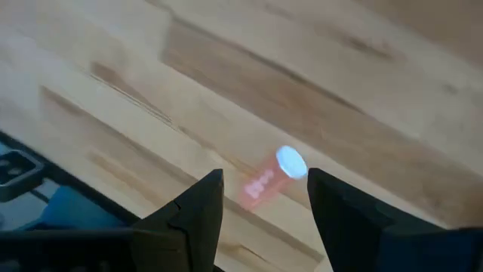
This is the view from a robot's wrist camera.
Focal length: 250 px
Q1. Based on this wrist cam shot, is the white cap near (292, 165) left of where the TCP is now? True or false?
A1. False.

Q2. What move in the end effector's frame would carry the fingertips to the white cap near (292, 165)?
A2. Right 2.9 cm, down 4.2 cm and forward 9.4 cm.

